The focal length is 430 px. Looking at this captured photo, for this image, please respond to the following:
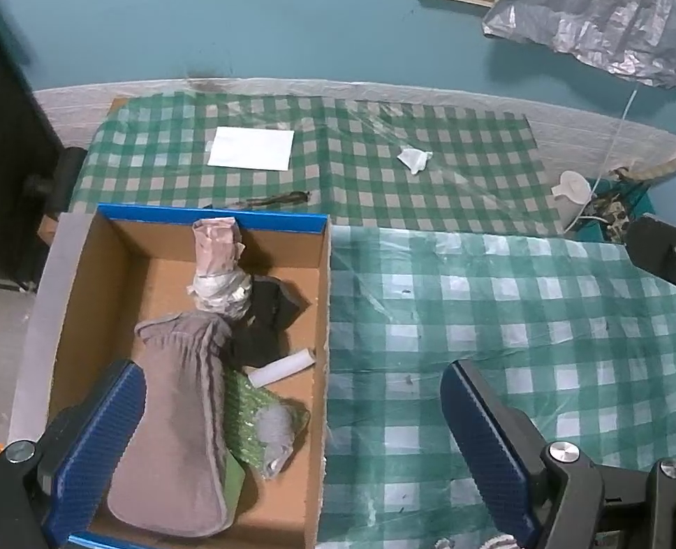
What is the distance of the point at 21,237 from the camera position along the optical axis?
38.89 inches

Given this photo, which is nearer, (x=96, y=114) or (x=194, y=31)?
(x=194, y=31)

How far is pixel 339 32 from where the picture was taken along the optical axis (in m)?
0.86

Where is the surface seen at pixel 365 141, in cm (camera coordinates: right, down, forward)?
(7.0, -31.4, 98.4)

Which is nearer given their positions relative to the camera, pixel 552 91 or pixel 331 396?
pixel 331 396

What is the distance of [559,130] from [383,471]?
1.15m

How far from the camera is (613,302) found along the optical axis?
19.82 inches

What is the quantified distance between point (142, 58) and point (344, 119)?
536 mm

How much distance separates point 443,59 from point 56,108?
3.582 feet

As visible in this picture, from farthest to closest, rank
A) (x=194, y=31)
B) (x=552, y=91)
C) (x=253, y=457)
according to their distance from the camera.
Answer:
(x=552, y=91) → (x=194, y=31) → (x=253, y=457)

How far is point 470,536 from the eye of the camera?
0.38 m

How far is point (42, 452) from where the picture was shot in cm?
6.8

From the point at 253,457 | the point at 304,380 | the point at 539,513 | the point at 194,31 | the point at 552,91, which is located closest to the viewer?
the point at 539,513

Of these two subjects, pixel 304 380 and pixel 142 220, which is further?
pixel 304 380

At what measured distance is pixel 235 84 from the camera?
3.230 feet

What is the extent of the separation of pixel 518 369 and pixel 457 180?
0.62 metres

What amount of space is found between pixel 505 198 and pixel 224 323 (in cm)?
80.5

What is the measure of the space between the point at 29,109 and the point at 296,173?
0.81 meters

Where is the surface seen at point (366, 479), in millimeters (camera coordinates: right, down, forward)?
(33, 205, 394)

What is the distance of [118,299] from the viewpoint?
0.42 meters

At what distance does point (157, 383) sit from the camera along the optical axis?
33.4 centimetres

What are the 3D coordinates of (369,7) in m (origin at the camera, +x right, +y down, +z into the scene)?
(0.083, -0.573, 0.796)

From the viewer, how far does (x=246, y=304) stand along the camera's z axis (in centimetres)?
42.3
